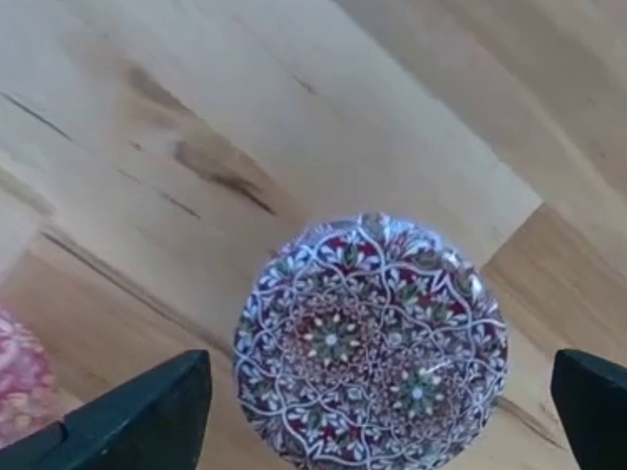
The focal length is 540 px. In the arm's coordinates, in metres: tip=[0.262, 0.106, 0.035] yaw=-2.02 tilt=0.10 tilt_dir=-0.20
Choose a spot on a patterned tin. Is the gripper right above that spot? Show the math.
Patterned tin: pixel (368, 347)
Going straight down, the gripper lands at: (391, 353)
Error right in the picture ≈ -0.005 m
Error up in the picture ≈ 0.002 m
Picture right, in the arm's axes = (cos(yaw), sin(yaw)) = (cos(-2.02), sin(-2.02)) = (-0.434, -0.901)
Picture up, in the arm's axes = (-sin(yaw), cos(yaw)) = (0.901, -0.434)
Move = error right * picture right + error up * picture up = -0.005 * (-0.434, -0.901) + 0.002 * (0.901, -0.434) = (0.004, 0.004) m
New position = tip + move = (0.262, 0.106) + (0.004, 0.004) = (0.266, 0.110) m
Distance to move = sqrt(0.004^2 + 0.004^2) = 0.006 m
Lined up (within 0.02 m)? 0.006 < 0.02, so yes
